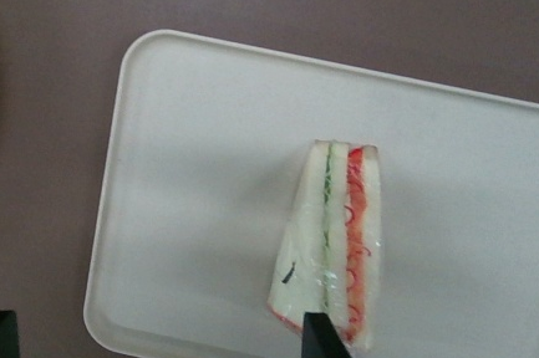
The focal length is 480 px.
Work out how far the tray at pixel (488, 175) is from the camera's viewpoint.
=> Looks like 0.35 m.
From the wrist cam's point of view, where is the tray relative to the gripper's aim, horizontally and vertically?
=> Adjust 0.22 m to the right and 0.01 m up.
